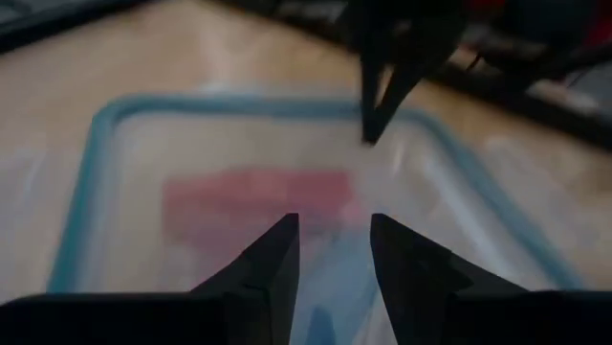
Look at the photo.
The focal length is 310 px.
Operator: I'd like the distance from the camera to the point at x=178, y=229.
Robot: 0.225 metres or so.
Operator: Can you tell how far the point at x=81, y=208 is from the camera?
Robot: It's about 0.221 metres away.
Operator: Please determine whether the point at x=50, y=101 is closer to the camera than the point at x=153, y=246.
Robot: No.
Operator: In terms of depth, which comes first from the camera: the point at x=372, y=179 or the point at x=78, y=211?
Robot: The point at x=78, y=211 is in front.
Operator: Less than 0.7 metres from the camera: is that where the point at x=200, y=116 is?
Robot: Yes.
